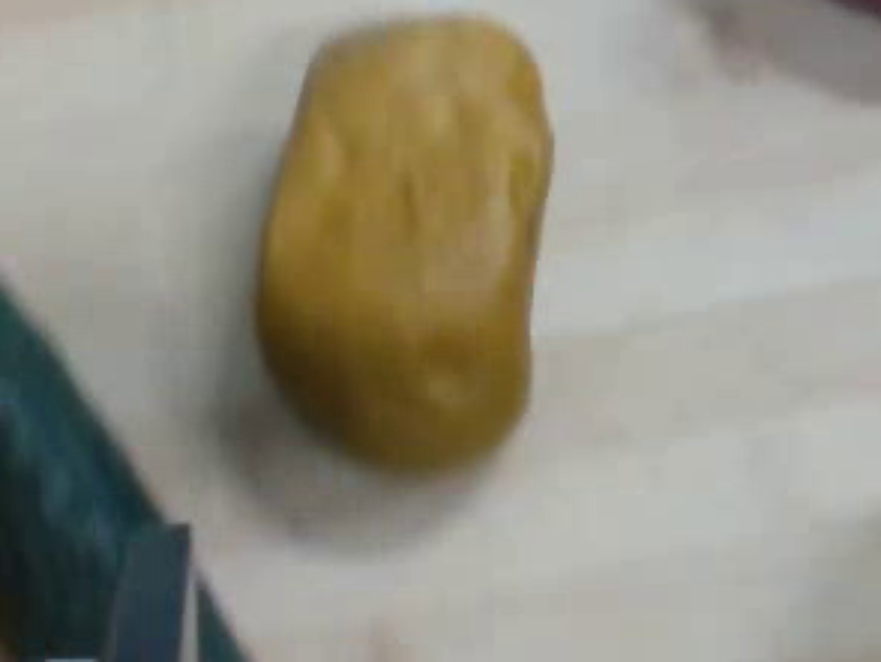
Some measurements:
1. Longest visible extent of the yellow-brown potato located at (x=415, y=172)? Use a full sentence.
The actual length of the yellow-brown potato located at (x=415, y=172) is close to 9.0 centimetres.
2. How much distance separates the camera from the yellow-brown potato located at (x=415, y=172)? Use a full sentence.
The camera sees the yellow-brown potato located at (x=415, y=172) at a depth of 34.3 centimetres.
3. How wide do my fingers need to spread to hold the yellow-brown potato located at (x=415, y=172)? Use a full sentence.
The real width of the yellow-brown potato located at (x=415, y=172) is roughly 5.1 centimetres.
